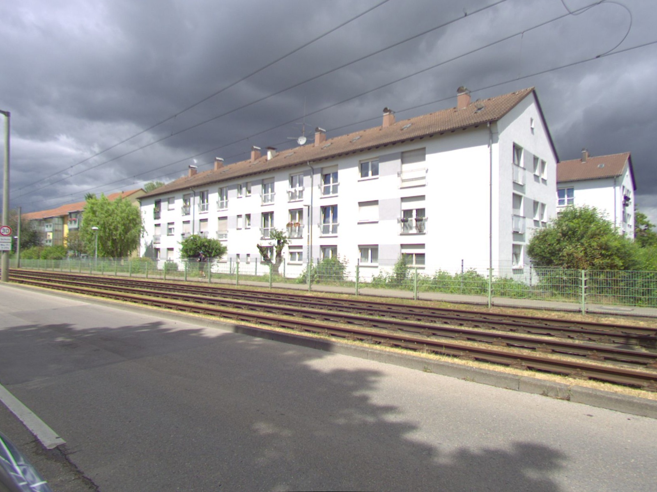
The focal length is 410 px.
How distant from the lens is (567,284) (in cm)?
1384

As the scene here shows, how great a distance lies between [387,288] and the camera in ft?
59.0

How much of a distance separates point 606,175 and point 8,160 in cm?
5195

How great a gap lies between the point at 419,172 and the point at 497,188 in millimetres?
4753

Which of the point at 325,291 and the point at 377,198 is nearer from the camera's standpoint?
the point at 325,291

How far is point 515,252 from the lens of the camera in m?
23.0

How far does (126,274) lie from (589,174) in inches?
1899

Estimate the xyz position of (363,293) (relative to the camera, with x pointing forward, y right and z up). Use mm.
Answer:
(16068, 1371, -1800)

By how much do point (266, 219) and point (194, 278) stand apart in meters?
12.1

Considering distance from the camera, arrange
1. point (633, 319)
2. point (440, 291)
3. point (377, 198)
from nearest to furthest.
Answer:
point (633, 319) → point (440, 291) → point (377, 198)

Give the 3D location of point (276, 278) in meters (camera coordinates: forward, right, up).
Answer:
(22.47, -2.84, -1.72)

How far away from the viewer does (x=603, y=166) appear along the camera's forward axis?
45.4 m

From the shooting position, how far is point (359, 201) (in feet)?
88.4

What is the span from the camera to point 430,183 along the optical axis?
76.9ft

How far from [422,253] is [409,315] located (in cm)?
1369

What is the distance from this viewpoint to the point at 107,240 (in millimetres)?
44472

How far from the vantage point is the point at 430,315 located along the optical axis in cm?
1023

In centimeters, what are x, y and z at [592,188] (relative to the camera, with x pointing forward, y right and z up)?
(4441, 2865, 605)

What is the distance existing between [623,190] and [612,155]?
187 inches

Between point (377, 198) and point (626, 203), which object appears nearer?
point (377, 198)

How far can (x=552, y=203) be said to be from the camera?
91.7ft

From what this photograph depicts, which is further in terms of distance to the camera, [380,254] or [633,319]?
[380,254]

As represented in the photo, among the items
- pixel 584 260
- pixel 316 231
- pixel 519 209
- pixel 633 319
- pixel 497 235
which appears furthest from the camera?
pixel 316 231
